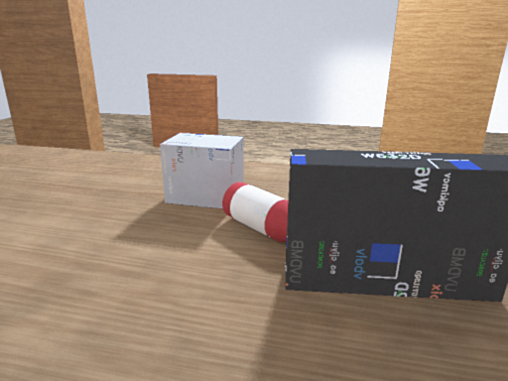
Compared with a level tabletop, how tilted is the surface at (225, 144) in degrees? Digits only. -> 1
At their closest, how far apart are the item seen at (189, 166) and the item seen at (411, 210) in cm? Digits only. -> 14
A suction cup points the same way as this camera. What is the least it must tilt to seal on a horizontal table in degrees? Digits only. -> 68
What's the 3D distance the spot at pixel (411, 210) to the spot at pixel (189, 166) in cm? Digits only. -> 28
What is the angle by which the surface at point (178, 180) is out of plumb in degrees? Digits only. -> 0
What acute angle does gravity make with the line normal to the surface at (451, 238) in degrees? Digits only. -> 90
